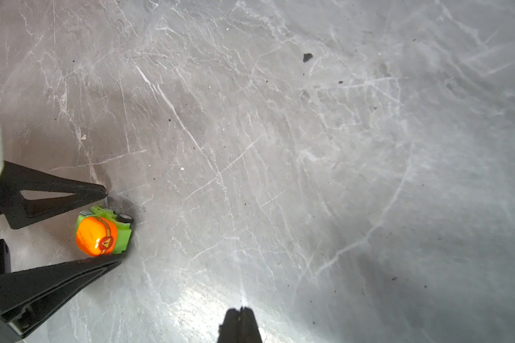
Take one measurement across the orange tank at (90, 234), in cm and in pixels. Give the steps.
Real span ≈ 3.1 cm
Opposite edges: (76, 230), (115, 242)
Span in pixels = √((115 − 76)² + (242 − 230)²) = 41 px
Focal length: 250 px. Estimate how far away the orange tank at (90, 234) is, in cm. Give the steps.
Depth = focal length × real span / span in pixels = 250 × 3.1 / 41 = 18.9 cm
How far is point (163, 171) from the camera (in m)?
0.218
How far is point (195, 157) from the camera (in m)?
0.208
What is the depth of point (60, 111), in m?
0.295
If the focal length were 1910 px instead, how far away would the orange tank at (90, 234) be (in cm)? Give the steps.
Depth = focal length × real span / span in pixels = 1910 × 3.1 / 41 = 144.4 cm
